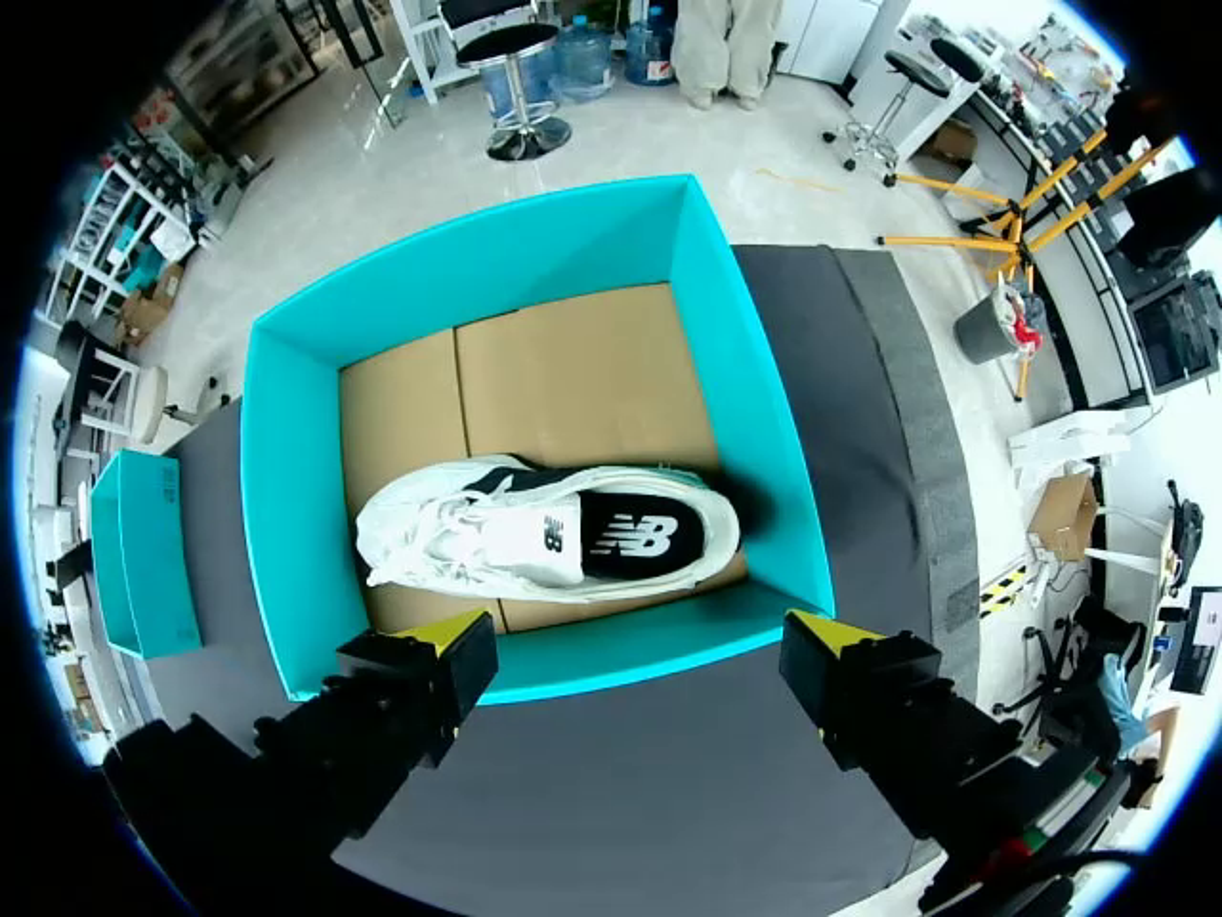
Question: If the camera moved only as far as the shoe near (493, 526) is away, would it still fall short of the shoebox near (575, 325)?
Answer: Yes

Question: A robot must accept the correct claim about distance to the camera. Which does it accept: the tongue is nearer or the shoebox is nearer?
Answer: The tongue is nearer

